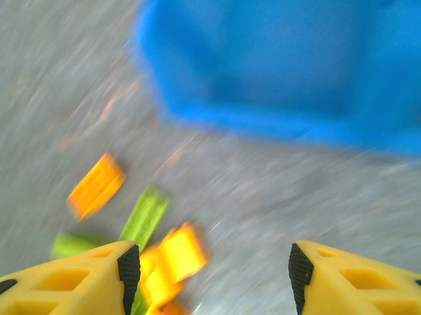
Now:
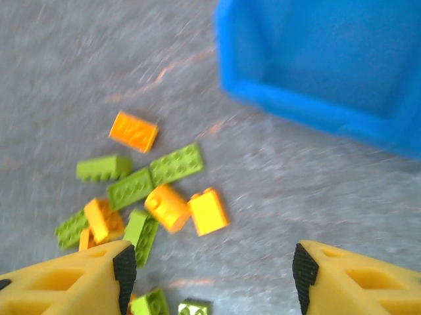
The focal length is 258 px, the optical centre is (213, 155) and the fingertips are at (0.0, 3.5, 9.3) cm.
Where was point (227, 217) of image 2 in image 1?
[207, 251]
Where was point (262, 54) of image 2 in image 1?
[200, 72]
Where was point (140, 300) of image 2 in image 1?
out of view
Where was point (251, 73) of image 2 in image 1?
[193, 95]
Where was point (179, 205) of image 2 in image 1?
[154, 252]
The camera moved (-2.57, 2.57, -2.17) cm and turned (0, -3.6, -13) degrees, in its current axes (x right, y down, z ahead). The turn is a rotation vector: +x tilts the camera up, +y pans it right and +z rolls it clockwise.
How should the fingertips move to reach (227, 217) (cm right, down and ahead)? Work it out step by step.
Same point in image 1: (207, 251)
Lens distortion: small
Without the rotation = (207, 251) rotated by (0, 3.6, 13) degrees = (202, 249)
Shift in y = 249 - 217 = 32 px
Pixels from centre = 249 - 155 = 94 px
Depth = (focal length · move down - pixels from centre · move ahead) / shift = (258 · 2.57 - 94 · (-2.17)) / 32 = (663.06 - (-203.98)) / 32 = 867.04 / 32 = 27.1 cm
Right of the camera = (x - centre x) · depth / focal length = (227 - 213) · 27.1 / 258 = 1.5 cm
Down from the camera = (y - centre y) · depth / focal length = (217 - 155) · 27.1 / 258 = 6.5 cm
Offset = (right, down, depth) - fingertips = (1.5, 6.5, 27.1) - (0.0, 3.5, 9.3) = (1.5, 3.0, 17.8) cm
Between the fingers? no
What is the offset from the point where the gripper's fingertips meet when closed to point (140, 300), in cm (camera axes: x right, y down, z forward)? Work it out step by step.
Same point in image 1: out of view, so can't triangulate
Depth ≈ 26.1 cm
Right of the camera ≈ -7.5 cm
Down from the camera ≈ 14.9 cm
Offset = (right, down, depth) - fingertips = (-7.5, 14.9, 26.1) - (0.0, 3.5, 9.3) = (-7.5, 11.4, 16.8) cm
Between the fingers? no
